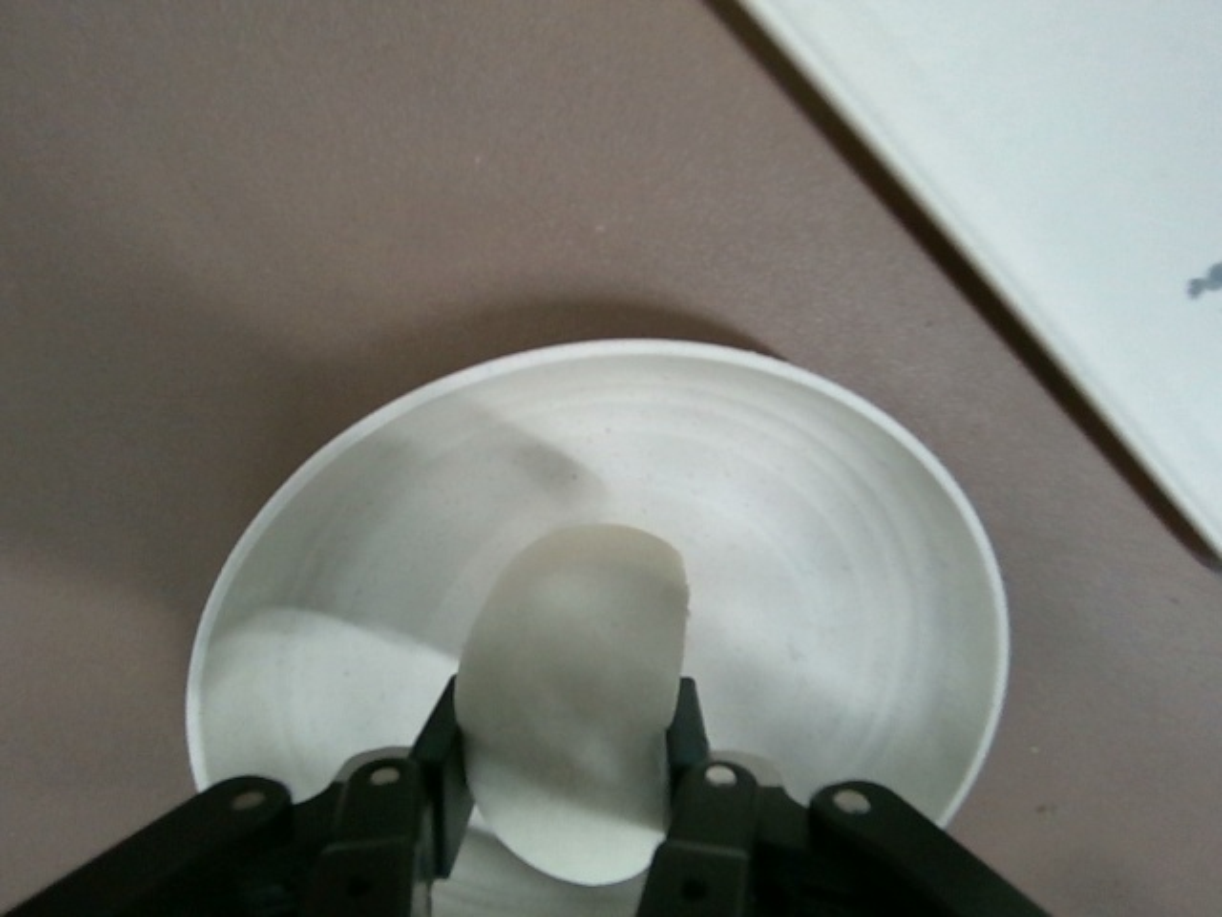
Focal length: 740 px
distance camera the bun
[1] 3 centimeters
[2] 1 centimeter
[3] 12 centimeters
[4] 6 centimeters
[3] 12 centimeters

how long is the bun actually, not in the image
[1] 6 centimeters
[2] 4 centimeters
[1] 6 centimeters

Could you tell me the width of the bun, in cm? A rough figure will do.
4 centimeters

